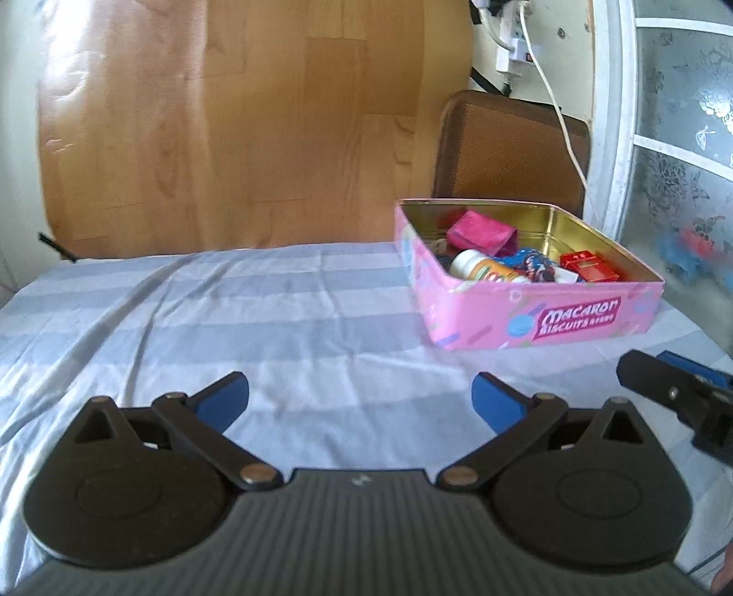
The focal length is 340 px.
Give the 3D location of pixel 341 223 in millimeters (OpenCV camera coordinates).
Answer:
(-28, -118, 561)

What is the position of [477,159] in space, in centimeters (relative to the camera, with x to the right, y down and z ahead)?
(20.2, -22.9, 52.4)

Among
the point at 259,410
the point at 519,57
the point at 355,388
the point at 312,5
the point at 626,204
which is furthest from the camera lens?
the point at 626,204

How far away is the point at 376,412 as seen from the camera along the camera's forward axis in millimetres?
240

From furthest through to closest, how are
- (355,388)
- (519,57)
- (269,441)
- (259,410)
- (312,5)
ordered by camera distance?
(519,57) > (312,5) > (355,388) > (259,410) > (269,441)

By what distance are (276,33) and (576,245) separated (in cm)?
57.6

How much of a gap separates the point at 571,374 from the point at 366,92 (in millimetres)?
457

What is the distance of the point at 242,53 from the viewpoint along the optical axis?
1.241ft

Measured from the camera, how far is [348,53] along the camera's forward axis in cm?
40.9

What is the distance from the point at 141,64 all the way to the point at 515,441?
1.952 feet

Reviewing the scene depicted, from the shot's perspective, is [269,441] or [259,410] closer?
[269,441]

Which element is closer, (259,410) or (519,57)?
(259,410)

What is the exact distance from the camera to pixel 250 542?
41mm

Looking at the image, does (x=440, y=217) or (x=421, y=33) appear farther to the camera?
(x=440, y=217)

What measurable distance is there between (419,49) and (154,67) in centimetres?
40.5

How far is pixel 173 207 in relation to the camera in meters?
0.477

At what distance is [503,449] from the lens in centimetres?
6.7

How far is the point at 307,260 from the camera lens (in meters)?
0.488

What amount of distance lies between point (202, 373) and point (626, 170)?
2.664ft

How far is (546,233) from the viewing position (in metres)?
0.560

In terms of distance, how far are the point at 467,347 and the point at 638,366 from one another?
0.625ft

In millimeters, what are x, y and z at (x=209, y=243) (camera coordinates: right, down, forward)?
(-246, -85, 525)

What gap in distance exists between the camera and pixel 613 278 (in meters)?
0.370
